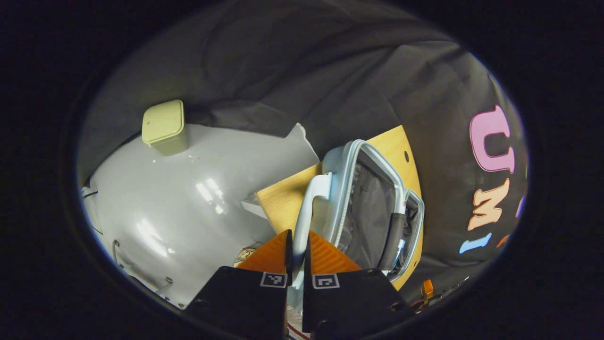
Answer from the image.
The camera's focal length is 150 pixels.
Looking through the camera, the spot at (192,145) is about 67.8 centimeters away.
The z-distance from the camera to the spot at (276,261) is 8.3 centimeters.
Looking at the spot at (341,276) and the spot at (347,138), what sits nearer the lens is the spot at (341,276).
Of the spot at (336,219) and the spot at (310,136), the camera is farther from the spot at (310,136).
